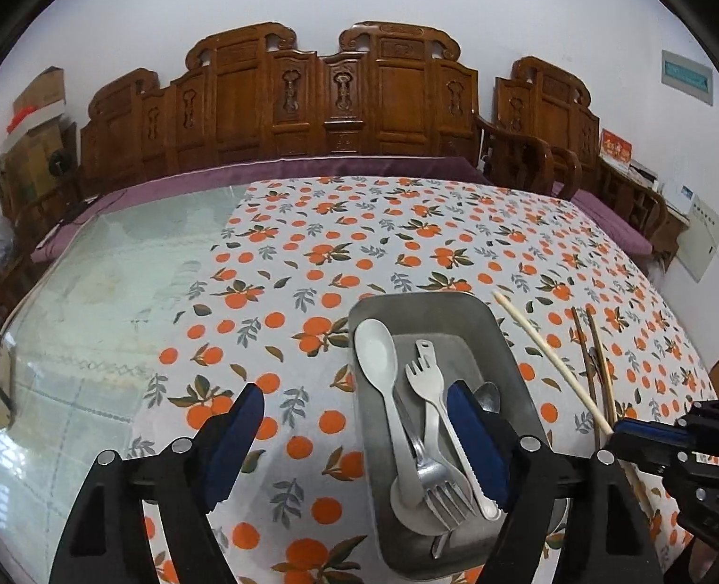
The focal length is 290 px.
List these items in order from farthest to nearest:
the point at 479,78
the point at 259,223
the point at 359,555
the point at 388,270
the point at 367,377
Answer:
the point at 479,78 > the point at 259,223 > the point at 388,270 > the point at 367,377 > the point at 359,555

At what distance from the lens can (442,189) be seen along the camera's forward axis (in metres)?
0.572

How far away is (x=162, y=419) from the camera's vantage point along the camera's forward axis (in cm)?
19.5

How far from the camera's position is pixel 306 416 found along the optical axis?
0.698 ft

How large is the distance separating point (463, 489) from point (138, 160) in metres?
1.686

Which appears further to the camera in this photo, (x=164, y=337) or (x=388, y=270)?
(x=388, y=270)

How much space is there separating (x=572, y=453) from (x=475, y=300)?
0.571 feet

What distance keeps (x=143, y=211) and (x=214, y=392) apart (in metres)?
0.567

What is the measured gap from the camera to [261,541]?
13.4cm

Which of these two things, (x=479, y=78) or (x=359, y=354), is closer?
(x=359, y=354)

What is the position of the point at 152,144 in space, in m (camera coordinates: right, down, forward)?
(-0.999, -0.741, 1.015)

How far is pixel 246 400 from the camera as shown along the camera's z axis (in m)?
0.094

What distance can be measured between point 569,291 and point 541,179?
517 mm

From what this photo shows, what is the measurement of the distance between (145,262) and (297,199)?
0.292m

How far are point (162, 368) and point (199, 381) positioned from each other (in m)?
0.049

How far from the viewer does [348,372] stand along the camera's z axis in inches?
9.66

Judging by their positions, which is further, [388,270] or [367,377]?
[388,270]

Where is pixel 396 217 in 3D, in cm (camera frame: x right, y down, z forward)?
(6.1, -12.3, 46.1)

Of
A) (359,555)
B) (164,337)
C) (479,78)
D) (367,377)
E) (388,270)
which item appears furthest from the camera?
(479,78)

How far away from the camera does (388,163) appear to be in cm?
102.3

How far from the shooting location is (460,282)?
0.342 metres

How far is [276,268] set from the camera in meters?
0.353

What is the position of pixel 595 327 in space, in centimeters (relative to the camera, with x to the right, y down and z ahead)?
(31.3, 4.1, 28.8)
